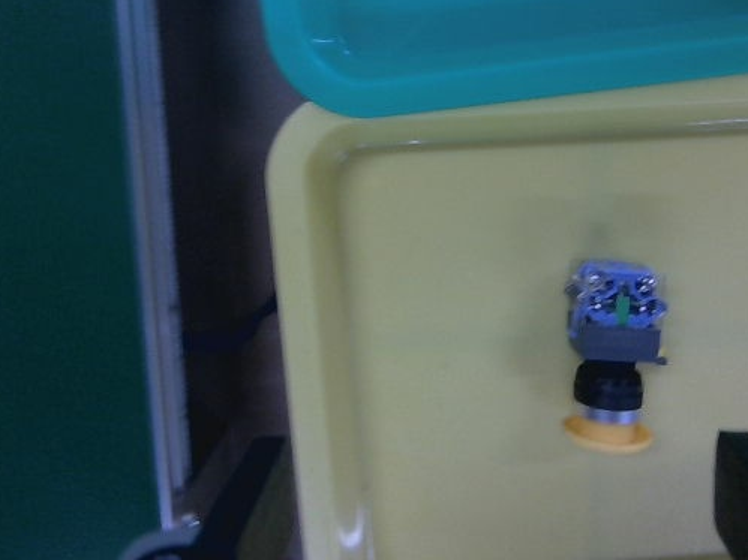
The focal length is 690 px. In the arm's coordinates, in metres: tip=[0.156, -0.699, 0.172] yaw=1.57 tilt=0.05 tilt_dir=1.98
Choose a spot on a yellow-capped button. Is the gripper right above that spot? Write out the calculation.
Yellow-capped button: pixel (613, 358)
Spot straight below the gripper: (463, 311)
Error right in the picture: about 0.058 m
Error up in the picture: about -0.014 m
Picture right, in the arm's axes = (cos(yaw), sin(yaw)) = (cos(1.57), sin(1.57)) = (0.001, 1.000)
Picture up, in the arm's axes = (-sin(yaw), cos(yaw)) = (-1.000, 0.001)
Move = error right * picture right + error up * picture up = 0.058 * (0.001, 1.000) + (-0.014) * (-1.000, 0.001) = (0.014, 0.058) m
Goal = tip + move = (0.156, -0.699) + (0.014, 0.058) = (0.170, -0.641) m
Distance to move = sqrt(0.014^2 + 0.058^2) = 0.060 m
Lined up (within 0.02 m)? 0.060 >= 0.02, so no
